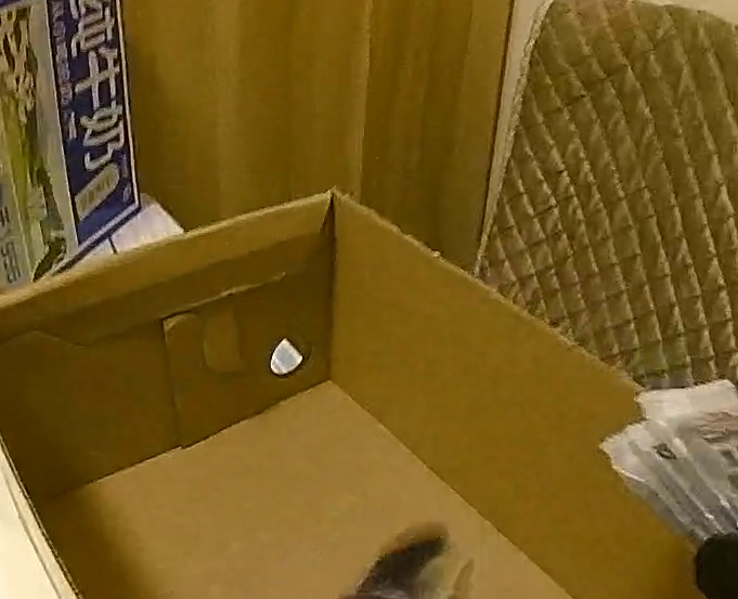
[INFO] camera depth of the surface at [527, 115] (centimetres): 87
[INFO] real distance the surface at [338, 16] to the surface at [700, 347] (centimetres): 49
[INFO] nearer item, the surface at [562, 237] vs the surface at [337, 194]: surface at [337, 194]
